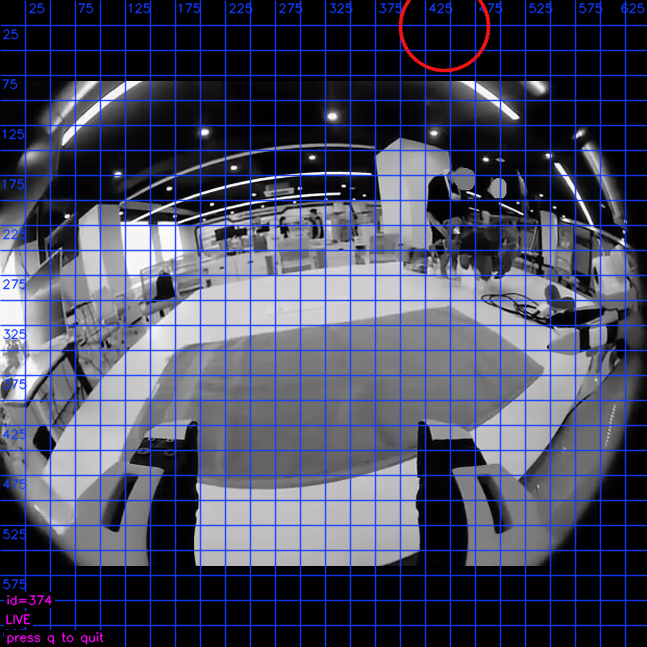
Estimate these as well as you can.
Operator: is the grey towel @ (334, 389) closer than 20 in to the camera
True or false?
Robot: True
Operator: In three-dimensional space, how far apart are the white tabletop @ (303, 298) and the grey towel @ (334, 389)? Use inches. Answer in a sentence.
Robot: They're about 17 in apart.
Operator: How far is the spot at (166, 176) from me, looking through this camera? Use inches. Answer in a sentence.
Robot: I'd estimate 104 in.
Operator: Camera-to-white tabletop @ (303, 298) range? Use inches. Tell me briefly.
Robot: Somewhere near 27 in.
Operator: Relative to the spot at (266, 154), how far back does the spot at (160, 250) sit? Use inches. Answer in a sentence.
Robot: It's 56 in farther away.
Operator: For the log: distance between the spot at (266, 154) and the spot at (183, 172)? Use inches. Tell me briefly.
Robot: Just about 67 in.
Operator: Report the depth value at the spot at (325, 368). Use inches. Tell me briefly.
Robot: Roughly 13 in.
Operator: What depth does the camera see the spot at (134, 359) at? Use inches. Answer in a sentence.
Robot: It's about 16 in away.
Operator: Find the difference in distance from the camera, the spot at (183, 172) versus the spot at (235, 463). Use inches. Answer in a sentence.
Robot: It's 100 in deeper.
